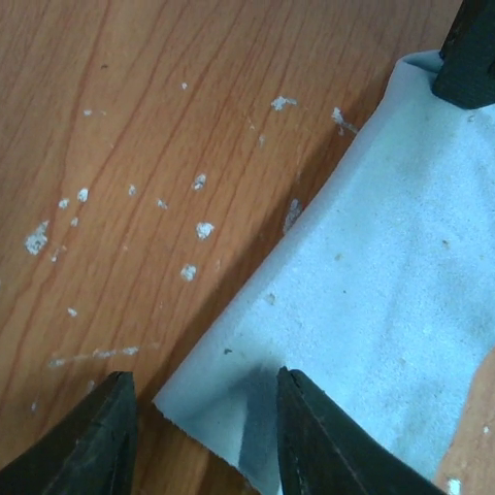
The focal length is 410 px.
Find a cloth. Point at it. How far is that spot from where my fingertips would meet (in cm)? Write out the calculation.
Where the fingertips would meet: at (205, 396), depth ≈ 9.5 cm
Cloth: at (385, 296), depth ≈ 10.7 cm
Ahead = object depth − fingertip depth = 10.7 − 9.5 = 1.2 cm
Right of the fingertips ≈ 4.8 cm
Down from the fingertips ≈ -2.2 cm
Total distance = √(ahead² + right² + down²) = √(1.2² + 4.8² + (-2.2)²) = 5.4 cm
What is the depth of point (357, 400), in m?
0.10
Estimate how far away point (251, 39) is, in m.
0.12
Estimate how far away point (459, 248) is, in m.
0.11
